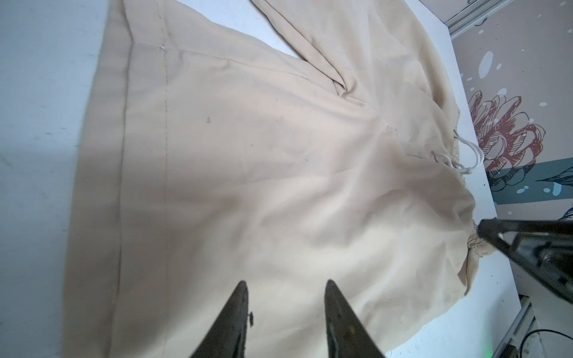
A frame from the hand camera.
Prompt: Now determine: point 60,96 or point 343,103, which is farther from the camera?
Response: point 343,103

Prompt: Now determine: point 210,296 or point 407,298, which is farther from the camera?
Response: point 407,298

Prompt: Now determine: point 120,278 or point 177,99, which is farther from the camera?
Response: point 177,99

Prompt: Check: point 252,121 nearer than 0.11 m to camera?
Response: no

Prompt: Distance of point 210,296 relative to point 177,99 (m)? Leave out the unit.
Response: 0.130

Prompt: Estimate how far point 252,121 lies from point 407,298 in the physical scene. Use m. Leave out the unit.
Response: 0.249

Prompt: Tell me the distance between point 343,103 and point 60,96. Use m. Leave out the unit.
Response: 0.233

